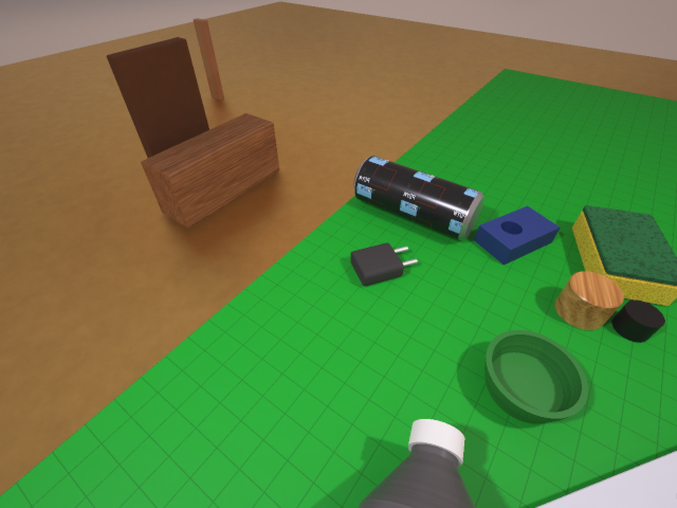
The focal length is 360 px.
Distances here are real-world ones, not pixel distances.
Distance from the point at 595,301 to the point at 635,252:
86 mm
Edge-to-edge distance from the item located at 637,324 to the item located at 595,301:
6 mm
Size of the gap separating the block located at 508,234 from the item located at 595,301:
53 mm
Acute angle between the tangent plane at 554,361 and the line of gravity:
14°
